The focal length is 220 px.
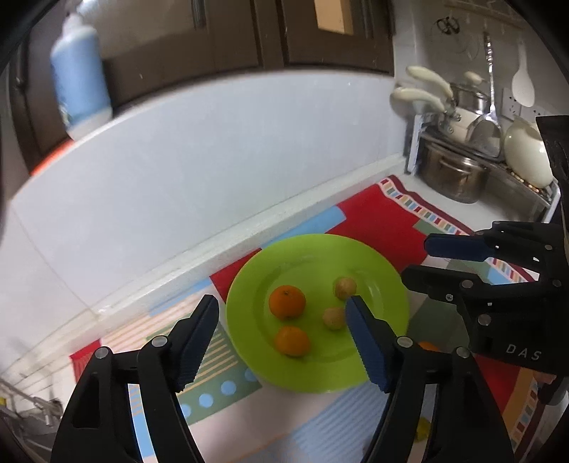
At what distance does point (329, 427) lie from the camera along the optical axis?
5.89 inches

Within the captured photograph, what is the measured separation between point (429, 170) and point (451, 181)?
0.216 ft

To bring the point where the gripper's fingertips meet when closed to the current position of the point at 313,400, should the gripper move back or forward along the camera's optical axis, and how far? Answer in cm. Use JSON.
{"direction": "forward", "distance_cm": 4.4}

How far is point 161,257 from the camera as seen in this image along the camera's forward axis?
0.815 ft

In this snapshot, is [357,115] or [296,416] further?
[357,115]

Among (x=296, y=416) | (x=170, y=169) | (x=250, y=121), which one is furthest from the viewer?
(x=250, y=121)

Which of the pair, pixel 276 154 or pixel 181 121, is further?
pixel 276 154

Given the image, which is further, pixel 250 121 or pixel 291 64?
pixel 291 64

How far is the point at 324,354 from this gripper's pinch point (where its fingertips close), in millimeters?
121

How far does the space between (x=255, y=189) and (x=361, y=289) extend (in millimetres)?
188

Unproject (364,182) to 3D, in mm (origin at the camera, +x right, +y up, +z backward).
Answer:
(161, 116, -397)

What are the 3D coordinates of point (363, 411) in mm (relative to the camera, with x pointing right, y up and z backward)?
(80, -167, -156)

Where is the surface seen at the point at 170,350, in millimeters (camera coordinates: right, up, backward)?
(-44, -43, -71)

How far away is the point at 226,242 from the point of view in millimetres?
292

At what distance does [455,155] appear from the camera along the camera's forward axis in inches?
12.85

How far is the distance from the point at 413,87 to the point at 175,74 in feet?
1.648

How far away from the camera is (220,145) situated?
22.2 centimetres

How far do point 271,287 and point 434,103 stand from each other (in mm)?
477

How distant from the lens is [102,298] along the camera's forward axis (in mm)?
215

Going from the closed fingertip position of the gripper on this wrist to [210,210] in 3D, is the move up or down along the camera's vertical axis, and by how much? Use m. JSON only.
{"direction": "up", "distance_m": 0.074}

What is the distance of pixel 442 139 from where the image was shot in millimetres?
347

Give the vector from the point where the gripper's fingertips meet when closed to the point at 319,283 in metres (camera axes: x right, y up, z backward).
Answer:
(0.048, -0.018, -0.144)

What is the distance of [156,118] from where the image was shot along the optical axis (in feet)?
0.535

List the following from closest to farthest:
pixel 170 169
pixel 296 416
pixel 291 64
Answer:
1. pixel 296 416
2. pixel 170 169
3. pixel 291 64

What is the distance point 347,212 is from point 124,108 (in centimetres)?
37.3

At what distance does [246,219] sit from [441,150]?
1.412 feet

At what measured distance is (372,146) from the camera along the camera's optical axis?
0.380 metres
